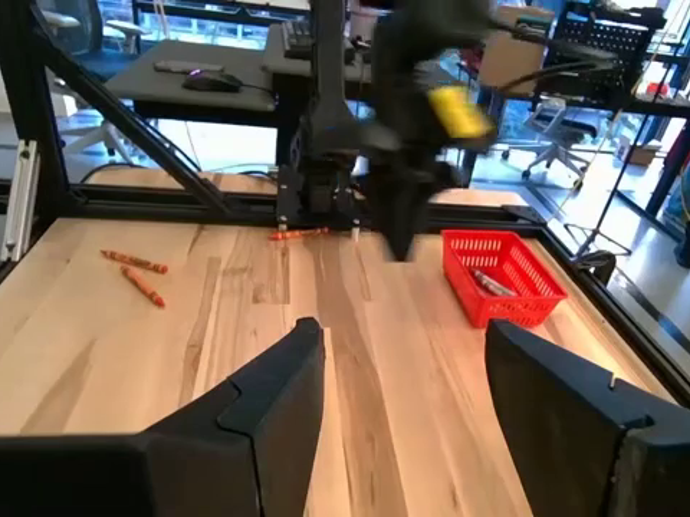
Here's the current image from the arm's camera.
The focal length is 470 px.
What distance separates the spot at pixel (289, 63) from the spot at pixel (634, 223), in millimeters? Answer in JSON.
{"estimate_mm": 2905}

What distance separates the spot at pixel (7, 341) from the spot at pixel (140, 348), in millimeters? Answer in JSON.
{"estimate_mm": 122}

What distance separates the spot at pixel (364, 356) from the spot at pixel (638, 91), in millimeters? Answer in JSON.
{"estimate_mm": 2551}

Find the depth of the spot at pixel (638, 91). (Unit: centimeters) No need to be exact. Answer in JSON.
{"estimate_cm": 231}

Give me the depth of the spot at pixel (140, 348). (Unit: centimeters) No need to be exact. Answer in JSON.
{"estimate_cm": 47}

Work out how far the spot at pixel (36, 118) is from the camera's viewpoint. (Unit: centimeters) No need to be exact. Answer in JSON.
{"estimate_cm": 58}

